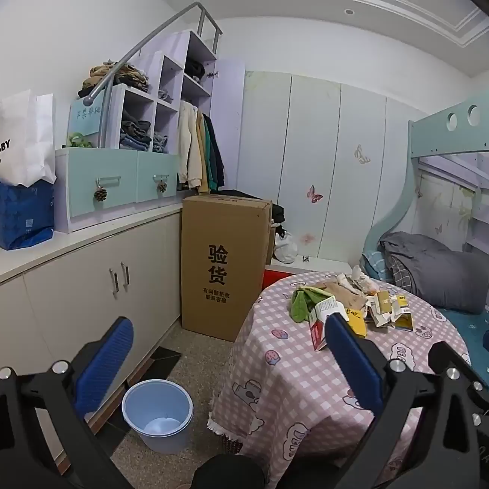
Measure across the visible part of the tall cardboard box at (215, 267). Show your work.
True size: about 44.8 cm
Endpoints: (181, 265), (263, 271)
Size in pixels = sqrt((263 - 181)^2 + (271 - 265)^2) = 82 px
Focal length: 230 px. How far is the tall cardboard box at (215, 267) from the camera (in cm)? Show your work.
Depth = focal length * true size / size in pixels = 230 * 44.8 / 82 = 125.7 cm
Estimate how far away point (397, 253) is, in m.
1.218
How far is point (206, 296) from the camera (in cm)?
128.6
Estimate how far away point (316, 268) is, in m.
1.527
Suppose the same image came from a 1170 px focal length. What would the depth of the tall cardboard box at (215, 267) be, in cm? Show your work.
Depth = focal length * true size / size in pixels = 1170 * 44.8 / 82 = 639.2 cm
